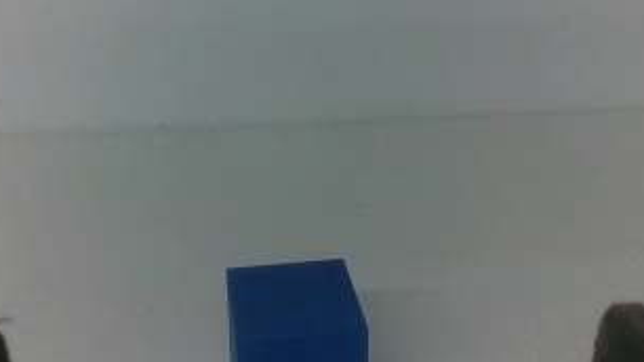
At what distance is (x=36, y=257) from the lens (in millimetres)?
499

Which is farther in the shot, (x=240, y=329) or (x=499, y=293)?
(x=499, y=293)

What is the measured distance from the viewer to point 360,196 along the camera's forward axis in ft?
1.82

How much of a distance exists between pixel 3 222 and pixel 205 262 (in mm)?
125

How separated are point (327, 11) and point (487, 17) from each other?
0.342 ft

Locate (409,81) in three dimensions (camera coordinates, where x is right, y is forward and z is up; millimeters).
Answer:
(58, 635, 67)

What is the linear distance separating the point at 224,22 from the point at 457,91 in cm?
16.3

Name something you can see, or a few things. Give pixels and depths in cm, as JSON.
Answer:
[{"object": "blue cube", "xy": [297, 348], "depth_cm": 35.6}]

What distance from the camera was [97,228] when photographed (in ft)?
1.72

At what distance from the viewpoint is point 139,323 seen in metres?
0.45

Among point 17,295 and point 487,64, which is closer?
point 17,295

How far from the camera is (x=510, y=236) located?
20.20 inches

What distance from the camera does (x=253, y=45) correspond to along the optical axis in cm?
61.4

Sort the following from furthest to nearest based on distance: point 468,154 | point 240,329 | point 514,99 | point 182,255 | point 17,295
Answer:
point 514,99 > point 468,154 > point 182,255 > point 17,295 > point 240,329

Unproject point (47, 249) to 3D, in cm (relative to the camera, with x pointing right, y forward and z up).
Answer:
(-14.7, 50.5, -3.7)

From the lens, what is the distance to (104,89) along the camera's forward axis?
0.62m

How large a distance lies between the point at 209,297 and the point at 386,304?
0.09 meters

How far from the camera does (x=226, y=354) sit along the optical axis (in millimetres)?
428
